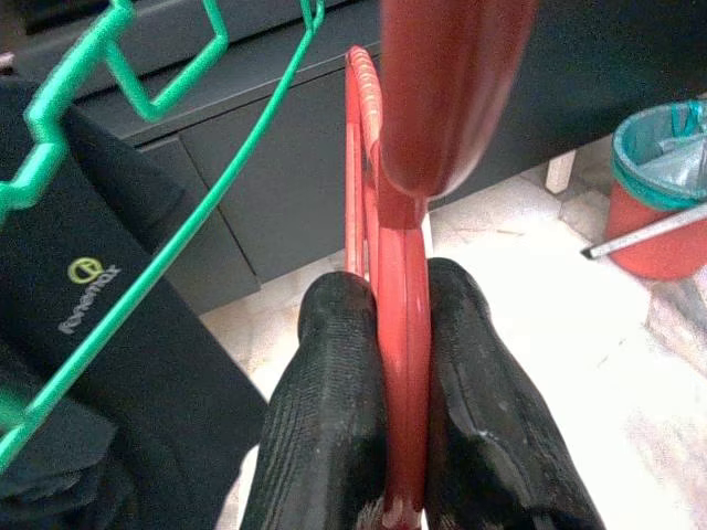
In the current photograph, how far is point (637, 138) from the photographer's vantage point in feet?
2.726

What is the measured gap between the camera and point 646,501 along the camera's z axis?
0.648 meters

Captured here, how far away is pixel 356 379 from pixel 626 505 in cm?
77.5

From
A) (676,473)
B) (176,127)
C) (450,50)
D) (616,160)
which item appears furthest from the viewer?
(616,160)

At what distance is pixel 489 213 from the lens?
3.458 ft

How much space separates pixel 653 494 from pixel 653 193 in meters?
0.454

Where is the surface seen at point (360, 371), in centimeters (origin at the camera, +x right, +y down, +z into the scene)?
(0.0, 1.5, 6.3)

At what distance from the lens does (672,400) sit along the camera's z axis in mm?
732

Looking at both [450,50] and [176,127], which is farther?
[176,127]

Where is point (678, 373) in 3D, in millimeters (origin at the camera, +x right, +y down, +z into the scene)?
(536, 185, 759)

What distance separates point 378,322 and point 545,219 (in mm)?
1040

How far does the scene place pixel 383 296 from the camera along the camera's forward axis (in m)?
0.071

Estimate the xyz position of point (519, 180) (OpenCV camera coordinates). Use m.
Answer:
(0.394, -0.203, 1.110)

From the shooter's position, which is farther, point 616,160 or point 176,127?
point 616,160

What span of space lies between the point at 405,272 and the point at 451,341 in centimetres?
1.2

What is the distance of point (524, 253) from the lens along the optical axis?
0.966m

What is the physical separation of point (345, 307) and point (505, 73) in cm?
4.1

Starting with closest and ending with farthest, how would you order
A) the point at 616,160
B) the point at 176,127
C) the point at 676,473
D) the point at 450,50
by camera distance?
the point at 450,50
the point at 176,127
the point at 676,473
the point at 616,160

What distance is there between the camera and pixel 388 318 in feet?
0.229

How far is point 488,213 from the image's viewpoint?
1055 millimetres

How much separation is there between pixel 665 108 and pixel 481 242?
41.1cm

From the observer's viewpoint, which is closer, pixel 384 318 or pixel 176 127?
pixel 384 318

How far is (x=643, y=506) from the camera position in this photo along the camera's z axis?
2.115 ft
